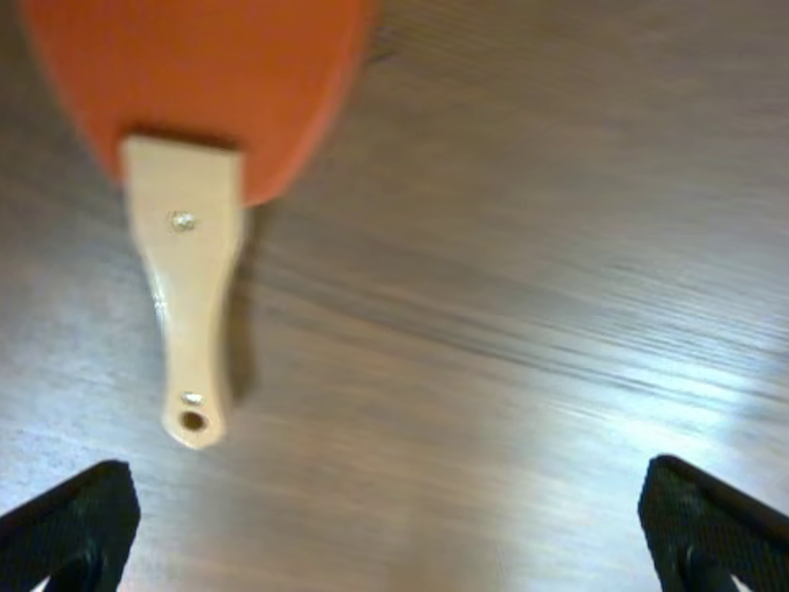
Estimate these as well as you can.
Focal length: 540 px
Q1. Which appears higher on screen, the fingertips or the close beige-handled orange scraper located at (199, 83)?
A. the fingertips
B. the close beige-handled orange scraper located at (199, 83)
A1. B. the close beige-handled orange scraper located at (199, 83)

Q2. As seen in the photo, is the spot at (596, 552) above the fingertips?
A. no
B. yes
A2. A. no

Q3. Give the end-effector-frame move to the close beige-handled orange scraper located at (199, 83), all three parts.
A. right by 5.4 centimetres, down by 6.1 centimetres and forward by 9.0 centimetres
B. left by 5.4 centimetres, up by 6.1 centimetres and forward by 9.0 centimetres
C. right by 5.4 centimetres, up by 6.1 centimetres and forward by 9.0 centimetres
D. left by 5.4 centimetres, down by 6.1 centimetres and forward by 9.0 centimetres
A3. B. left by 5.4 centimetres, up by 6.1 centimetres and forward by 9.0 centimetres

